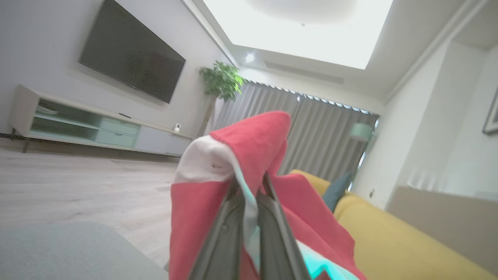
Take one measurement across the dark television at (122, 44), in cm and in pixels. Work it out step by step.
True size ≈ 117.1 cm
Edges: (90, 29), (181, 71)
Apparent size = √((181 - 90)² + (71 - 29)²) = 100 px
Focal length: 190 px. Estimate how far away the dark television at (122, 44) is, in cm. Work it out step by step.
Depth = focal length · true size / apparent size = 190 · 117.1 / 100 = 222.5 cm
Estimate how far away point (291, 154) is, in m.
3.752
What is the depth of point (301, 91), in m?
3.715
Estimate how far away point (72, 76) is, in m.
1.843
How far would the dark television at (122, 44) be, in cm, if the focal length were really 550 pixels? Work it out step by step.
Depth = focal length · true size / apparent size = 550 · 117.1 / 100 = 644.0 cm
